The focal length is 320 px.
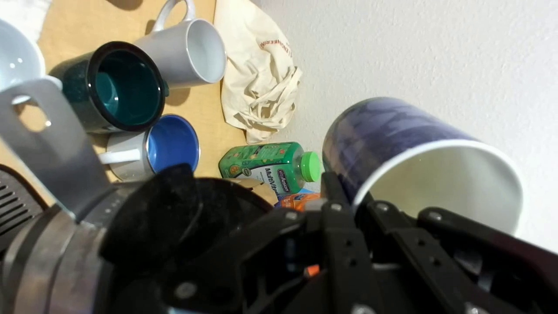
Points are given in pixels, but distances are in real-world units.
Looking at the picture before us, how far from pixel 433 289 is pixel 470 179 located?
117 mm

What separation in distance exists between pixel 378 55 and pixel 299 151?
0.374m

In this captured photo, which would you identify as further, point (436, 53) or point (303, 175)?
point (436, 53)

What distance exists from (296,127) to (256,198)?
2.589ft

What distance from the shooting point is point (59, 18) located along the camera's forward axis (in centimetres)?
42.4

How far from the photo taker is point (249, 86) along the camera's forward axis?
0.754 metres

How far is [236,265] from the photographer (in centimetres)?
9.3

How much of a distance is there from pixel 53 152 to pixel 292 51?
34.48 inches

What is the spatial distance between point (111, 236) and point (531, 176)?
0.876 metres

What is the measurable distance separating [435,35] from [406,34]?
6.6 cm

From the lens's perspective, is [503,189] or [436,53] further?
[436,53]

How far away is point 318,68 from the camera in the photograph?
36.01 inches

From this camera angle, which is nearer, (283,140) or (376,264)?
(376,264)

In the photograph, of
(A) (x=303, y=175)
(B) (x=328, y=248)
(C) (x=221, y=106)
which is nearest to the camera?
(B) (x=328, y=248)

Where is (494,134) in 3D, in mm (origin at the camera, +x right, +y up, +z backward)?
(496, 57, -747)

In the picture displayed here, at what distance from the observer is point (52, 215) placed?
14.5cm

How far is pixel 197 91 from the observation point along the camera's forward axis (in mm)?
681

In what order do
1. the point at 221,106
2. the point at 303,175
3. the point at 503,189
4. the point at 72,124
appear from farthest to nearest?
1. the point at 221,106
2. the point at 303,175
3. the point at 503,189
4. the point at 72,124

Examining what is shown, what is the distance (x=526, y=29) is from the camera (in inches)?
27.02

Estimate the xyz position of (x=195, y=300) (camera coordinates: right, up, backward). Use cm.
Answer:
(-2.2, -3.6, -8.2)

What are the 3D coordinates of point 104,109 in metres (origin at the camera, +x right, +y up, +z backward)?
(-0.209, 0.058, -0.378)

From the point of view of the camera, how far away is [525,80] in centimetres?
70.1

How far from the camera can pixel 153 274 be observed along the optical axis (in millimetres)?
128
